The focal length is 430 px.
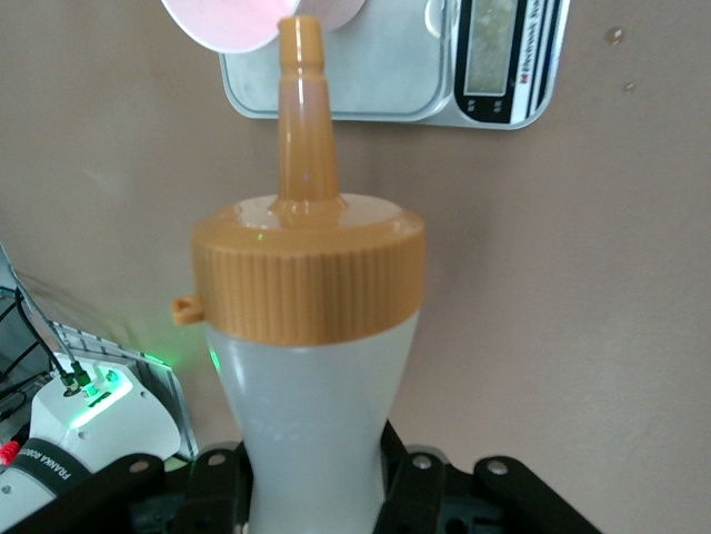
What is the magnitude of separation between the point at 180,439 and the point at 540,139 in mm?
596

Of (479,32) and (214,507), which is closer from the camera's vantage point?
(214,507)

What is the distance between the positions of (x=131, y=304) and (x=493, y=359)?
408mm

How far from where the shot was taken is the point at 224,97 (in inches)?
12.82

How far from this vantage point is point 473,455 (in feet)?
1.272

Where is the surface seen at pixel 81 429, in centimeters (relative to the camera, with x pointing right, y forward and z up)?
(-32.4, 49.8, -18.8)

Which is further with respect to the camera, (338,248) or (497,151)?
(497,151)

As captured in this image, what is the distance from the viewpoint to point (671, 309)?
0.265 metres

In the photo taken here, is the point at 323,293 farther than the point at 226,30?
No

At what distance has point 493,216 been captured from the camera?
0.284 meters

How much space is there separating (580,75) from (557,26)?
33mm

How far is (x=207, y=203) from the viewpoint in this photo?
1.250ft

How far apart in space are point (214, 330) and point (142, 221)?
38.7 centimetres

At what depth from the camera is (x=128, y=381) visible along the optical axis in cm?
54.8

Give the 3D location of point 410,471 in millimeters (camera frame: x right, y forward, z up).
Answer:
(14, 111, -52)

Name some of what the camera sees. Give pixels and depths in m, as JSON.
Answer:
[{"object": "sauce bottle", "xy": [311, 367], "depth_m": 0.091}]

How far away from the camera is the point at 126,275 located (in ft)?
1.577

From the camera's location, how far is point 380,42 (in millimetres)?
231
